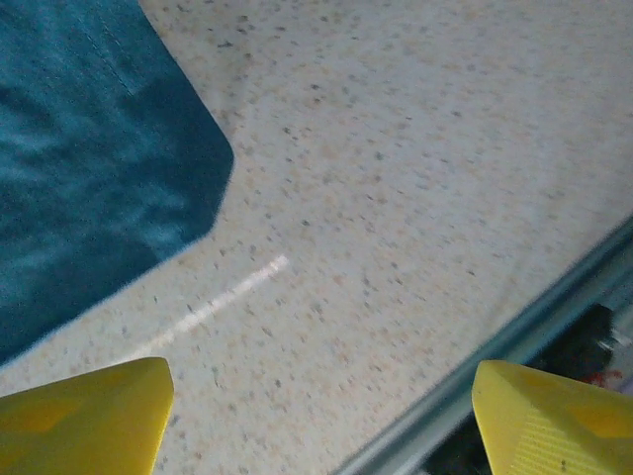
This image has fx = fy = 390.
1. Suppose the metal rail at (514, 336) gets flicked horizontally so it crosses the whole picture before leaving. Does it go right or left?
left
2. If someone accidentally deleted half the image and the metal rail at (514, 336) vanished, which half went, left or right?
right
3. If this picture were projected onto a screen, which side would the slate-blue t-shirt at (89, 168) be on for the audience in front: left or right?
left
